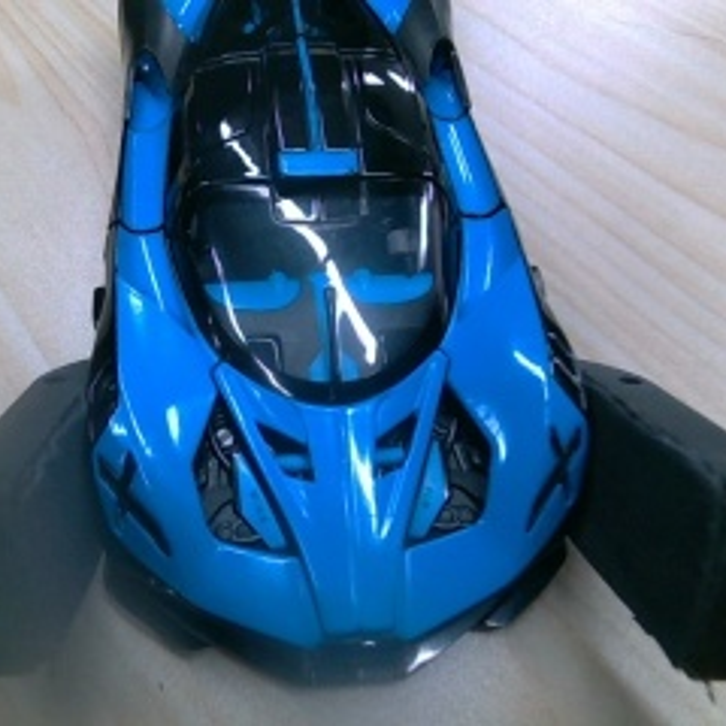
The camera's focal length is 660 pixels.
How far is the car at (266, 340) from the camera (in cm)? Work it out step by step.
Real size ≈ 5.7 cm
Opposite edges: (98, 340), (564, 340)
Apparent size = 564 − 98 = 466 px
Distance from the camera = focal length × real size / apparent size = 660 × 5.7 / 466 = 8.1 cm
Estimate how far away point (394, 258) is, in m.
0.081
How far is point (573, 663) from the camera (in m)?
0.091
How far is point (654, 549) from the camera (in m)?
0.070
